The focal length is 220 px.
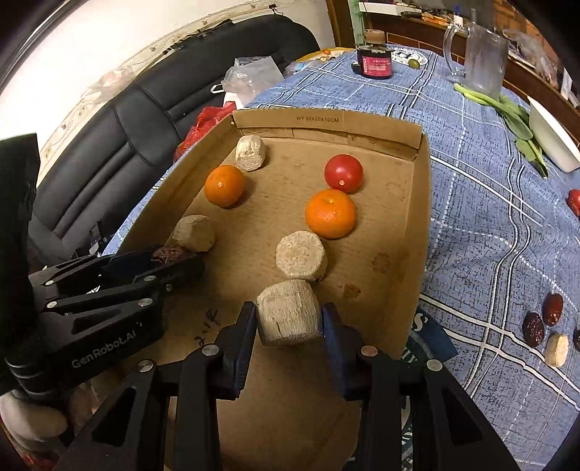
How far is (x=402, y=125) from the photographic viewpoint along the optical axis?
147 mm

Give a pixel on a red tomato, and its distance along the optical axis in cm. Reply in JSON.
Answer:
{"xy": [343, 173], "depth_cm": 14.9}

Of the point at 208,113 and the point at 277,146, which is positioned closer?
the point at 277,146

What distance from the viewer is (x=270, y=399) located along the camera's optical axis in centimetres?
11.4

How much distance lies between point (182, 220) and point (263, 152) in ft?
0.319

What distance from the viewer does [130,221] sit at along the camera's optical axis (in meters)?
0.212

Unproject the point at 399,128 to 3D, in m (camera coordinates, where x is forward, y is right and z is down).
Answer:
(0.149, 0.095, -0.103)

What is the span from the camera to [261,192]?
0.186 meters

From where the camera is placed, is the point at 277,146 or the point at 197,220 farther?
the point at 277,146

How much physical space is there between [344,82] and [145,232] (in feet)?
1.117

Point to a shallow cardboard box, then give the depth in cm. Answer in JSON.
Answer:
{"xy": [416, 203], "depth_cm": 13.7}

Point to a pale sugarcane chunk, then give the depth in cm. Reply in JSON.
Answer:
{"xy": [289, 318], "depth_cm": 10.5}

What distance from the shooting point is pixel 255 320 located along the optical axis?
0.108 metres

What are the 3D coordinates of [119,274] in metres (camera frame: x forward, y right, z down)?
(0.132, -0.124, 0.018)

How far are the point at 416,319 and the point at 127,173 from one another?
1050 mm

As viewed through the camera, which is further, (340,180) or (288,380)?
(340,180)

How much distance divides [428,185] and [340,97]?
20.7 centimetres

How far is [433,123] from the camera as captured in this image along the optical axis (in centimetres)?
17.4

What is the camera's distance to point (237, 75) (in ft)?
1.629

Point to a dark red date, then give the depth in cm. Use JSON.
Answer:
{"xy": [168, 252], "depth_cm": 15.1}

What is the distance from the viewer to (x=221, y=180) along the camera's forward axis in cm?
16.4

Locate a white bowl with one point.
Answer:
(553,140)
